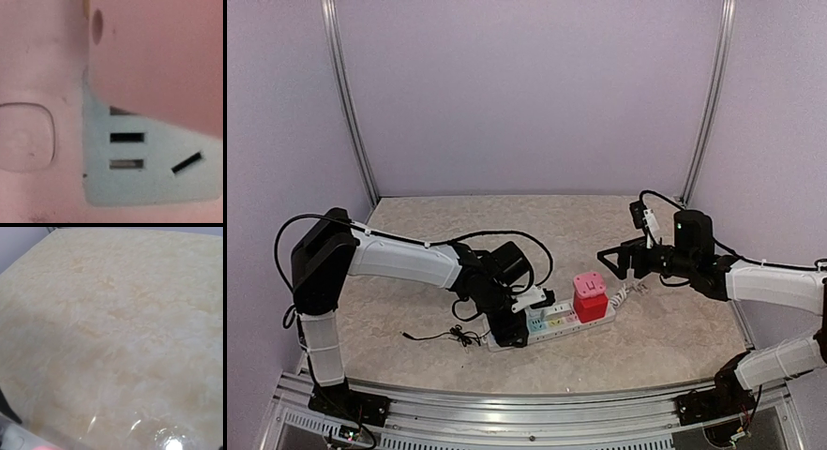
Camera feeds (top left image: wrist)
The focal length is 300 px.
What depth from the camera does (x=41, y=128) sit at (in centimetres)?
6.4

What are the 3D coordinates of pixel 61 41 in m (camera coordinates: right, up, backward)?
(-0.010, 0.015, -0.061)

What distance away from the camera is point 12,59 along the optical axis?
6.2 cm

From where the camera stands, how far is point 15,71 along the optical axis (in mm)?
62

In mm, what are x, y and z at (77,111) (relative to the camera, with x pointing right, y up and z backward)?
(-7, 0, -64)

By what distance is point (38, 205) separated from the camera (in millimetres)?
67

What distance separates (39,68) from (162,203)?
0.041 metres

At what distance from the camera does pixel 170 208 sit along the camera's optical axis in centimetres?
6.7

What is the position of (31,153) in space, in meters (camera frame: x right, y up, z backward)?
(-0.018, -0.010, -0.065)

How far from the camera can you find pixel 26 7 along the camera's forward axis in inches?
2.36

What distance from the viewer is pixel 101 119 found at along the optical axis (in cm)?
6.4

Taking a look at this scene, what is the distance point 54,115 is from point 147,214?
0.103 ft

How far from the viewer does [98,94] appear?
0.063 metres

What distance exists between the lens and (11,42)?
61mm

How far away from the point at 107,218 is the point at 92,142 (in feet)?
0.062

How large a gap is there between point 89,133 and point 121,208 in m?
0.019

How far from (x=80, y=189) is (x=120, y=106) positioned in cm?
2.1

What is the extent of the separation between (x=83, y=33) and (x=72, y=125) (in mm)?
20
